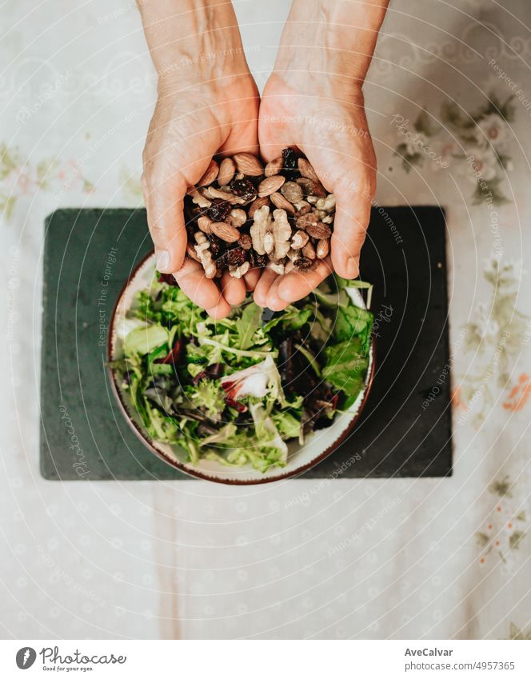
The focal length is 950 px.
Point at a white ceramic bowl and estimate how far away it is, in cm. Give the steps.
Position in the image: (211, 467)
Edges: (108, 347), (324, 457)
Apparent size = √((324 - 108)² + (457 - 347)²) = 242 px
True size ≈ 16.0 cm
Depth = focal length · true size / apparent size = 950 · 16.0 / 242 = 62.8 cm
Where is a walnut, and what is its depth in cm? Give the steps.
Position in the image: (261, 228)
Edges: (258, 253), (264, 205)
Apparent size = √((264 - 258)² + (253 - 205)²) = 48 px
True size ≈ 3.2 cm
Depth = focal length · true size / apparent size = 950 · 3.2 / 48 = 63.3 cm
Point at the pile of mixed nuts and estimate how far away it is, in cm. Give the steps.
Position in the image: (258, 215)
Edges: (186, 225), (335, 204)
Apparent size = √((335 - 186)² + (225 - 204)²) = 150 px
True size ≈ 9.7 cm
Depth = focal length · true size / apparent size = 950 · 9.7 / 150 = 61.4 cm
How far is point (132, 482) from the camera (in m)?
0.678
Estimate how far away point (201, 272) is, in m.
0.613
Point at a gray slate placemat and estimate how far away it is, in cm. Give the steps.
Position in the image: (398, 351)
Edges: (43, 345), (446, 354)
Apparent size = √((446 - 43)² + (354 - 345)²) = 403 px
True size ≈ 29.0 cm
Depth = focal length · true size / apparent size = 950 · 29.0 / 403 = 68.4 cm
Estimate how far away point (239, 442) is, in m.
0.638
